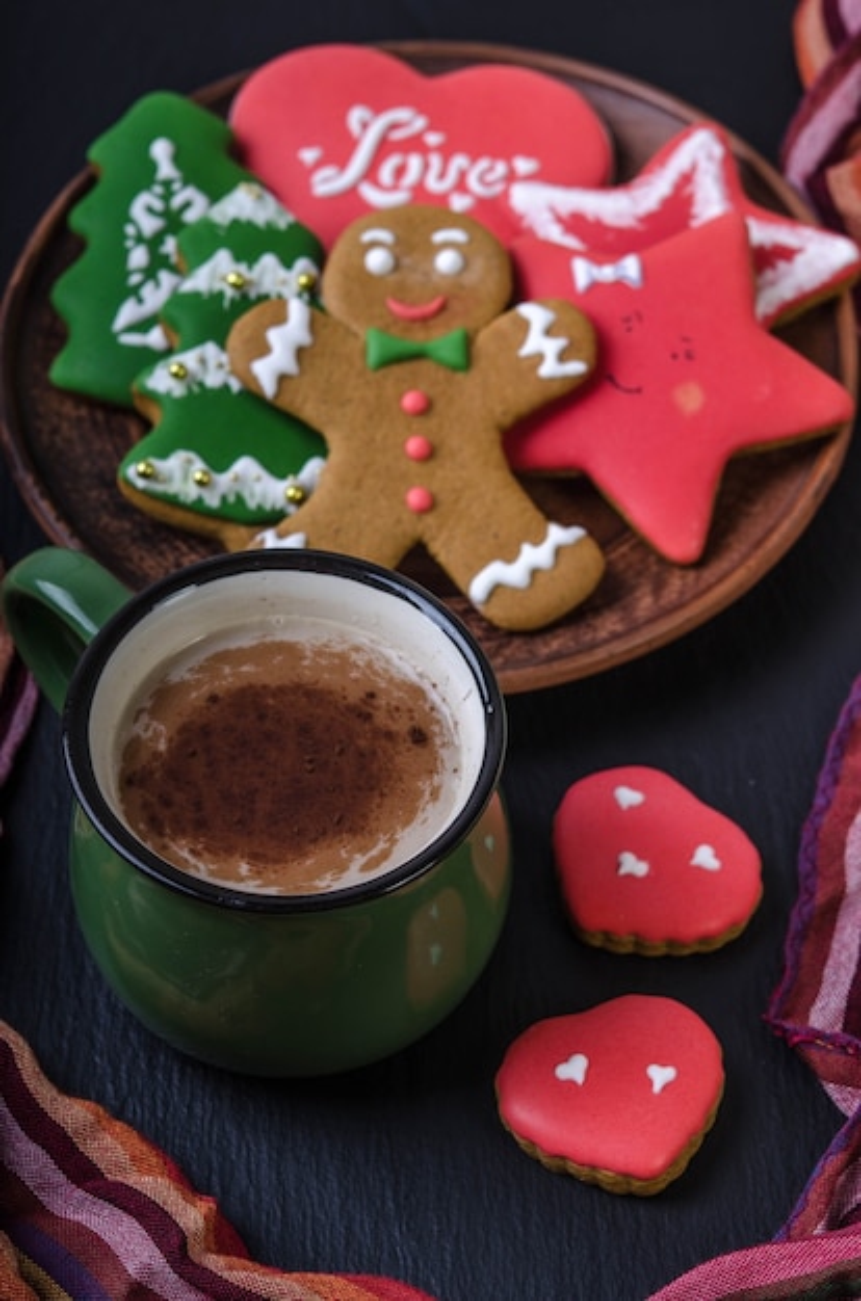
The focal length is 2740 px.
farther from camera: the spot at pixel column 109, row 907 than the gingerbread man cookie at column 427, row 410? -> no
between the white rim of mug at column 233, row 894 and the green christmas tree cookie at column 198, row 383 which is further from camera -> green christmas tree cookie
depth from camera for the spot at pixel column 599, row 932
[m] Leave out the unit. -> 0.61
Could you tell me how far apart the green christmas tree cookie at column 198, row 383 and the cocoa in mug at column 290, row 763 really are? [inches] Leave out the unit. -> 5
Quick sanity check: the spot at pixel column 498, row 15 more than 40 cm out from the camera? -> yes
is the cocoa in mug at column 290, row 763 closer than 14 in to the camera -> no
